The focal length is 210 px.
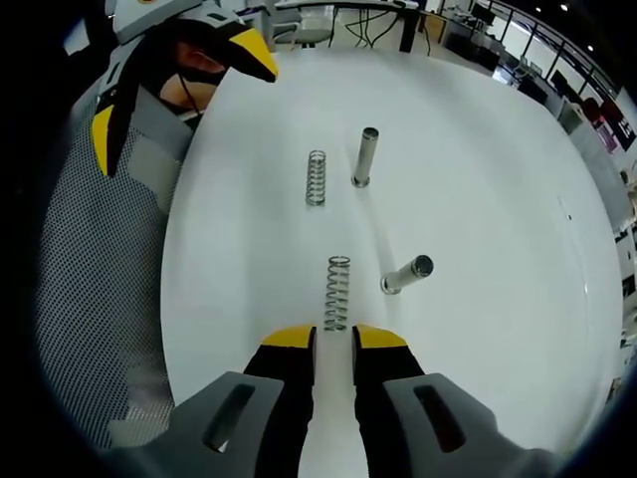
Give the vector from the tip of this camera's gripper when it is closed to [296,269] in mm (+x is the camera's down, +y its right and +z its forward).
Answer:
(-38, -26, 27)

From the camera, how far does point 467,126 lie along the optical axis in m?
0.230

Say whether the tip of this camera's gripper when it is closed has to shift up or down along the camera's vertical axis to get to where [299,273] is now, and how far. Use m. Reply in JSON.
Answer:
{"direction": "up", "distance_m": 0.035}

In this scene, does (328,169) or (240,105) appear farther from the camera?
(240,105)

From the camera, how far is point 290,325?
13.7cm

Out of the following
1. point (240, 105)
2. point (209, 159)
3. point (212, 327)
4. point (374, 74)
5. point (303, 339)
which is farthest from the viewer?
point (374, 74)

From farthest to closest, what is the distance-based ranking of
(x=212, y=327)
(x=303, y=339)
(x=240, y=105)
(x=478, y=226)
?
(x=240, y=105), (x=478, y=226), (x=212, y=327), (x=303, y=339)

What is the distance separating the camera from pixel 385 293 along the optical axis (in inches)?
5.72

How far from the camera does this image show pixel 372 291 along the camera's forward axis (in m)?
0.146

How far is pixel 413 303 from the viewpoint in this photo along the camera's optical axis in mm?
142

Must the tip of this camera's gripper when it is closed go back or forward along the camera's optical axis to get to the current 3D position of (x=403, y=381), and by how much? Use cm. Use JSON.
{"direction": "back", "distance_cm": 7.2}

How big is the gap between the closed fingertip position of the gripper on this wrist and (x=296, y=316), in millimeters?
30

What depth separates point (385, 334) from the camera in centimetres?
9.2

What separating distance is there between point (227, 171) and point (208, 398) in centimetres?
19.8

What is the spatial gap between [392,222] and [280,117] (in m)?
0.182

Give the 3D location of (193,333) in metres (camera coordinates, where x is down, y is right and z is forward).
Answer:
(0.077, -0.106, 0.131)

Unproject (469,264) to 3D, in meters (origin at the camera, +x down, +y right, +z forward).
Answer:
(0.024, 0.124, 0.153)

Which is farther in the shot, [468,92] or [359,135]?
[468,92]

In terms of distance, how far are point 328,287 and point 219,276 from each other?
8.7cm

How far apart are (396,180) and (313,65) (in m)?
0.295

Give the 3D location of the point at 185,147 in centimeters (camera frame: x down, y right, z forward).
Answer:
(-11.8, -18.7, 21.7)

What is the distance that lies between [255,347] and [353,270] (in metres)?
0.092

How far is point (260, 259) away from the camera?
15.6 centimetres

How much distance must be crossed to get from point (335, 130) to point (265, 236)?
13.8 centimetres

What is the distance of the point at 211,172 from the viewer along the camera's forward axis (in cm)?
19.1

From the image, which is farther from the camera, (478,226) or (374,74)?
(374,74)

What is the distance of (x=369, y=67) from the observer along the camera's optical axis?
29.1 centimetres
